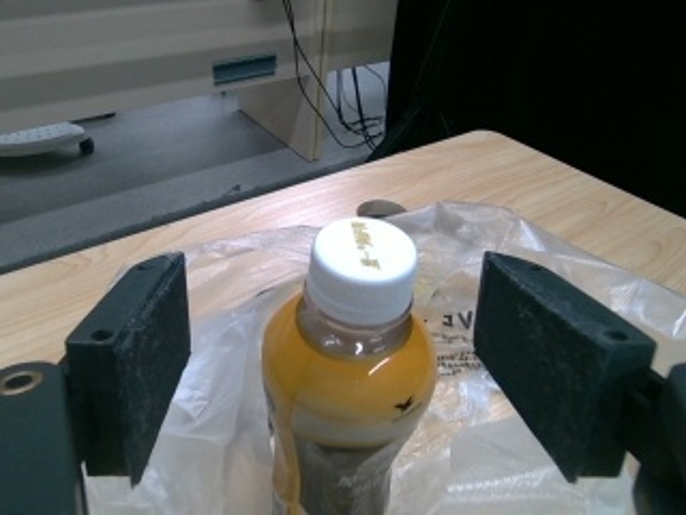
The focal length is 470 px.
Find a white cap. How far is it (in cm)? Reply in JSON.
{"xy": [363, 252], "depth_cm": 12.8}
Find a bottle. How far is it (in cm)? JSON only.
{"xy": [348, 348], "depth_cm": 13.5}
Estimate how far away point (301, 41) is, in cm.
144.3
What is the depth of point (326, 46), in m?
1.49
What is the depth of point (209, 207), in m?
1.50
